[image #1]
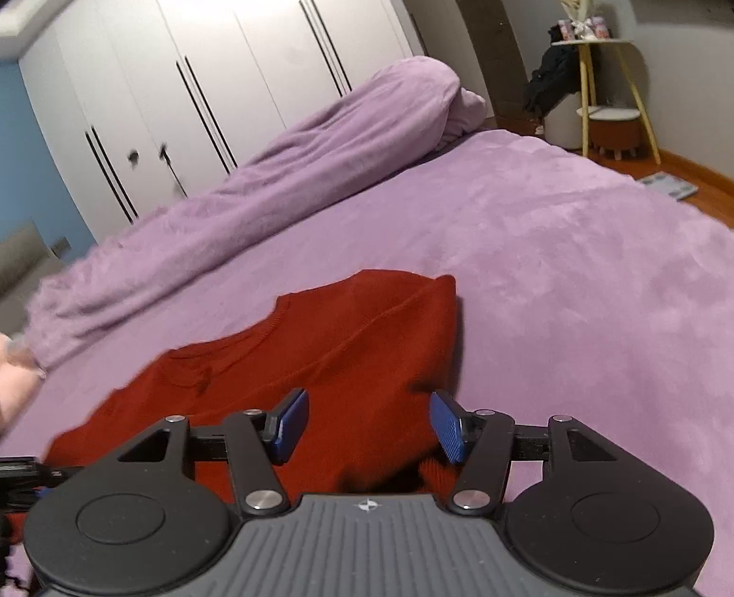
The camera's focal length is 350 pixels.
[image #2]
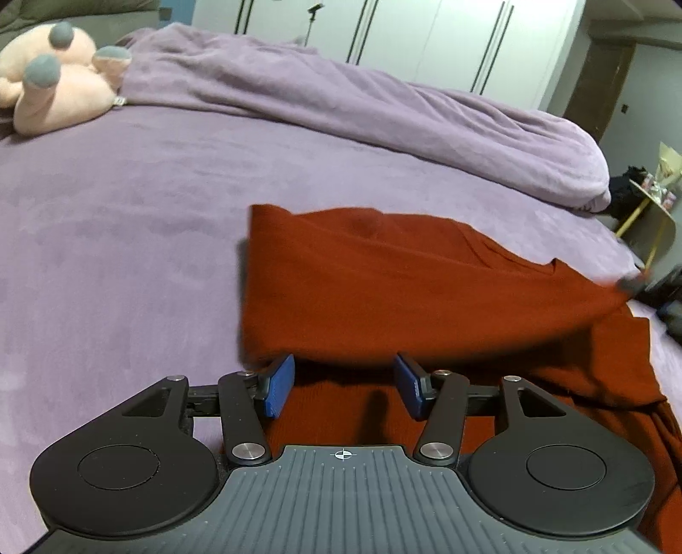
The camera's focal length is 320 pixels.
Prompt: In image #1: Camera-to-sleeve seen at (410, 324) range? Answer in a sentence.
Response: The camera is 248mm from the sleeve seen at (410, 324).

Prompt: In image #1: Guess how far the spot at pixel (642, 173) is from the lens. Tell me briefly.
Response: 1276mm from the camera.

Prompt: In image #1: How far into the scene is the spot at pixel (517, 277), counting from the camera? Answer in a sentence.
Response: It's about 274mm away.

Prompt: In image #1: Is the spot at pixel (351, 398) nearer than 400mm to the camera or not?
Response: yes

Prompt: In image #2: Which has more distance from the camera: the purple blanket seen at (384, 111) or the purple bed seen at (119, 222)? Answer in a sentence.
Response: The more distant is the purple blanket.

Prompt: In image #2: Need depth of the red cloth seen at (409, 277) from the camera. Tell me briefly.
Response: Around 230mm.

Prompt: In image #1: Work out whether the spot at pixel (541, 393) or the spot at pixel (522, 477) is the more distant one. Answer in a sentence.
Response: That's the spot at pixel (541, 393).

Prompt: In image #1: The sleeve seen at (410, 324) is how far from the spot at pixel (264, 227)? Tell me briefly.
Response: About 465mm, straight-line.

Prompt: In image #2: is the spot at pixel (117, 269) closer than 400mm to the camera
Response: yes

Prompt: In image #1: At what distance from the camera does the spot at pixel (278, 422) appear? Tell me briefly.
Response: Estimated at 93mm.

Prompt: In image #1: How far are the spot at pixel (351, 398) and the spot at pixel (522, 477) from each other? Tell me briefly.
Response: Around 121mm, point to point.

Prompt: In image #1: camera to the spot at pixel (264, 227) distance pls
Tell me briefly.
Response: 629mm from the camera.

